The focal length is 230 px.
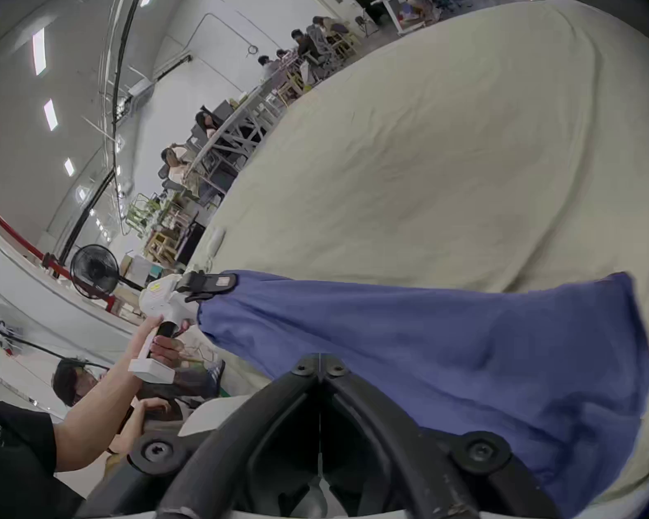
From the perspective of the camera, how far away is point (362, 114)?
53.4cm

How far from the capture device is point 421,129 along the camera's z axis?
35.4 centimetres

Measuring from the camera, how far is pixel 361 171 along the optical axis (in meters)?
0.412

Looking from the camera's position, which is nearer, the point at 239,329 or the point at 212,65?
the point at 239,329

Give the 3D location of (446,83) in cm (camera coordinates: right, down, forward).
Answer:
(26.8, -37.7, 36.6)

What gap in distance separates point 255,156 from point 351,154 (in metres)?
0.886

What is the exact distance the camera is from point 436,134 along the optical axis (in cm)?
32.2

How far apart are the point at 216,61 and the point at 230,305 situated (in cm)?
959.2

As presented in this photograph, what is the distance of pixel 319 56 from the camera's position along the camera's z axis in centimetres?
332.4

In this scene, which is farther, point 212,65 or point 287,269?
point 212,65

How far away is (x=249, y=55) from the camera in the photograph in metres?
5.421

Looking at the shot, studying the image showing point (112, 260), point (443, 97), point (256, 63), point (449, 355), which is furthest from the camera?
point (256, 63)

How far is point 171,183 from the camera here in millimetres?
2541

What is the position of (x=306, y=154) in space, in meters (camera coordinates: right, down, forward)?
(-0.052, -0.311, 0.643)

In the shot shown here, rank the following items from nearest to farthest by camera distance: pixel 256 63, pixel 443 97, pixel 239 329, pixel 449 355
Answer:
1. pixel 449 355
2. pixel 239 329
3. pixel 443 97
4. pixel 256 63

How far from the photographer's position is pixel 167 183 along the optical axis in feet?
8.375

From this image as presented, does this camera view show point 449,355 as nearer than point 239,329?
Yes

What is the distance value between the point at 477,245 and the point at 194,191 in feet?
9.856

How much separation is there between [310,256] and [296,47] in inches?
200.84

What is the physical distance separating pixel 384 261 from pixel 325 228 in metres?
0.146

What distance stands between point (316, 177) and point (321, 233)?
188 mm

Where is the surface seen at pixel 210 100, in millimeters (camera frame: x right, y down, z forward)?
(-4606, -6434, 7308)

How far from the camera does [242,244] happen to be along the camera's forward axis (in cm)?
63.1
